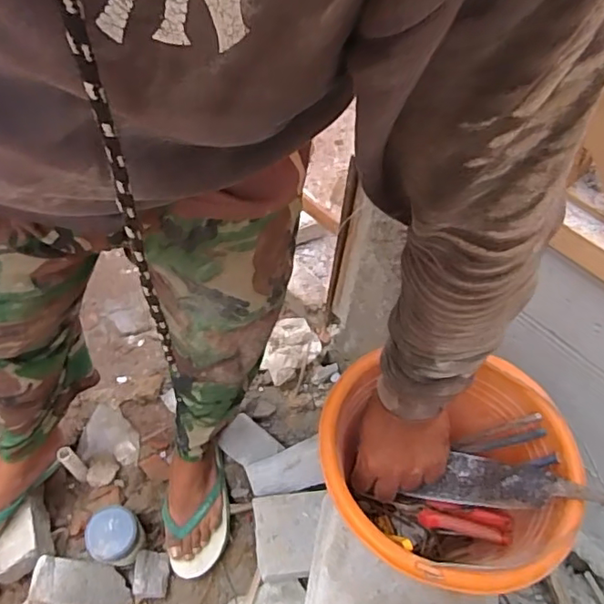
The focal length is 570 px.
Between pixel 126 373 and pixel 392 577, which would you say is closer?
pixel 392 577

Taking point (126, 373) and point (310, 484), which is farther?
point (126, 373)

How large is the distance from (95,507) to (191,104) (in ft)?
3.62

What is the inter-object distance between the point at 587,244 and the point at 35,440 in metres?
0.94

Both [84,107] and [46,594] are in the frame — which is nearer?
[84,107]

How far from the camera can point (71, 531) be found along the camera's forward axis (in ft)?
3.72

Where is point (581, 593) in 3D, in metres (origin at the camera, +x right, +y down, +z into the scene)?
(0.507, 0.531, 1.064)

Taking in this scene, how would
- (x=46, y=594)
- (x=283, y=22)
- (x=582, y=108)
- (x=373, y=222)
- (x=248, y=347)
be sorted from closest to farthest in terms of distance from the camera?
1. (x=283, y=22)
2. (x=582, y=108)
3. (x=248, y=347)
4. (x=373, y=222)
5. (x=46, y=594)

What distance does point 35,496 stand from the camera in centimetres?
111.4

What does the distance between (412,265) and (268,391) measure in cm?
88.0

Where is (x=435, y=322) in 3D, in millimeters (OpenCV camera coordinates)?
(97, 14, 421)

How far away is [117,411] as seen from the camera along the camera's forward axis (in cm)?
123.4

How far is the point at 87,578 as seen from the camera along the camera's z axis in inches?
41.06

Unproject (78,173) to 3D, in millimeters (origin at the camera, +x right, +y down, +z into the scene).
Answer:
(-119, -68, 294)

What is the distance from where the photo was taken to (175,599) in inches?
42.24

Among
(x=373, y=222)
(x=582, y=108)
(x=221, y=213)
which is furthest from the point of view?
(x=373, y=222)

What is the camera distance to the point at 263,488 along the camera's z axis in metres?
1.11

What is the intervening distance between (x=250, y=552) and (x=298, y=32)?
1080mm

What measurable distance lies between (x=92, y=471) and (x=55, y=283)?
0.60 meters

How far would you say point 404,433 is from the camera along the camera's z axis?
0.59 metres

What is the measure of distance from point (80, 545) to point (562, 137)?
3.844 feet

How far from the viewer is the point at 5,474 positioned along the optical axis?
102.4 centimetres

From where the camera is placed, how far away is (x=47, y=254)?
2.009 feet
